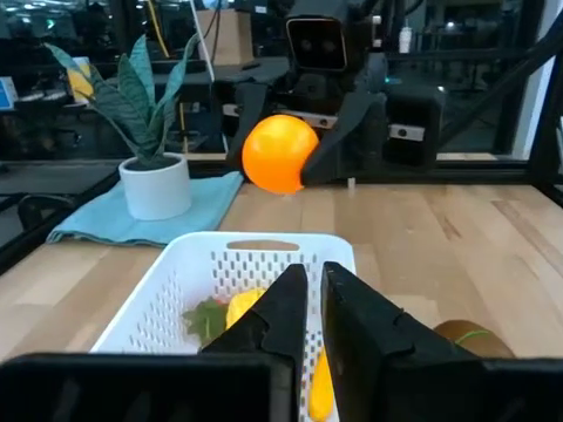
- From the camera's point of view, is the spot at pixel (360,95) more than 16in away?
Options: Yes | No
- No
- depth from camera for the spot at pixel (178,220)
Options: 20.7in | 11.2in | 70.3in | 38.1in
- 20.7in
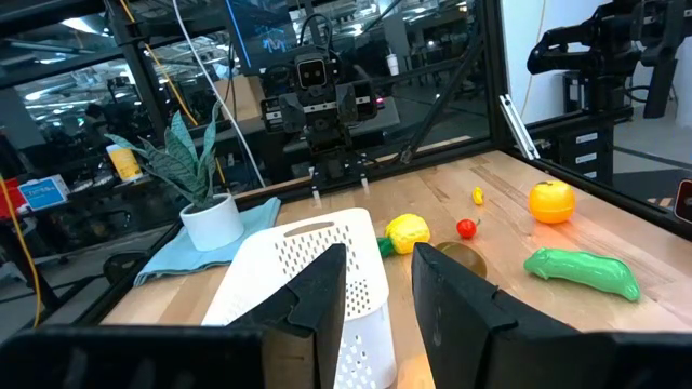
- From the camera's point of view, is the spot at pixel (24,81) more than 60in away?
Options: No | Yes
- Yes
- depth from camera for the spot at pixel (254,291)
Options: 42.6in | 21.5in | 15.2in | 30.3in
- 15.2in
